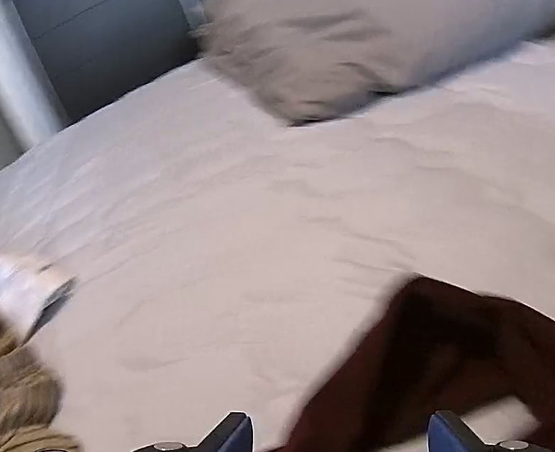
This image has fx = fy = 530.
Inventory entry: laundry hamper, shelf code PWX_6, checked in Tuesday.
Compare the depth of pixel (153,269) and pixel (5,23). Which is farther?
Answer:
pixel (5,23)
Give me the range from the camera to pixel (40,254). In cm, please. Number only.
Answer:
76.4
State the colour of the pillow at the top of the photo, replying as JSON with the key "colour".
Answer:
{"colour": "grey-beige"}
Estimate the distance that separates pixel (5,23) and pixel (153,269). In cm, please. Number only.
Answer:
214.6
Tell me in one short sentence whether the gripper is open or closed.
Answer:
The gripper is open.
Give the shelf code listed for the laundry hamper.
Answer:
PWX_6
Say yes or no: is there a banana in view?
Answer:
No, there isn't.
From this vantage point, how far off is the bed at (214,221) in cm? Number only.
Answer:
61.4
